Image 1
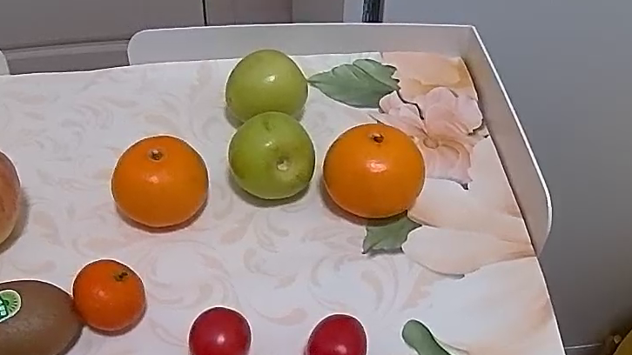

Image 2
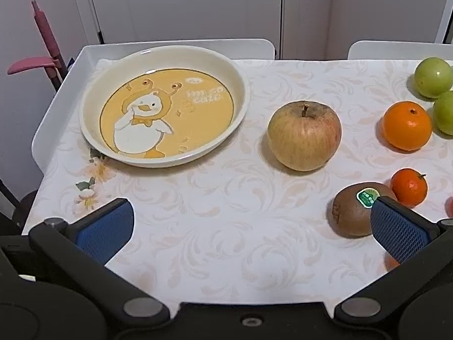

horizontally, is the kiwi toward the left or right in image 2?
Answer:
right
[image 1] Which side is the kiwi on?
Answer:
left
